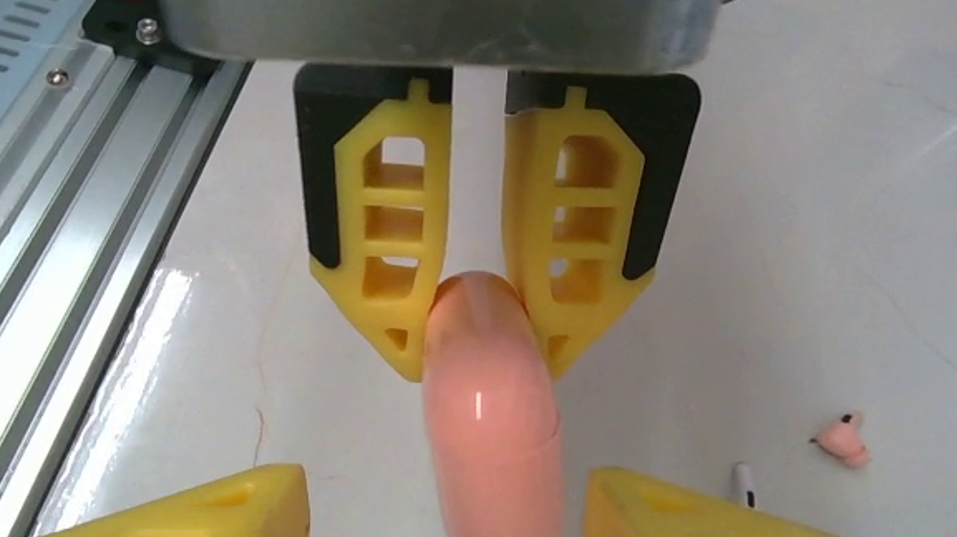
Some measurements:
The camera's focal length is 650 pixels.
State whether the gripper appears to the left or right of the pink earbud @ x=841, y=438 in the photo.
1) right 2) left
2
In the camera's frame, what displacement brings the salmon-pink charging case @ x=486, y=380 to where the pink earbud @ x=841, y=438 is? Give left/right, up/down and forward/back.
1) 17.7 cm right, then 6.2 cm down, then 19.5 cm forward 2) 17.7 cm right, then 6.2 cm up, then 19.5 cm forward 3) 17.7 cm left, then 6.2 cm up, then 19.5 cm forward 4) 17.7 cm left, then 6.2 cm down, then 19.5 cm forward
1
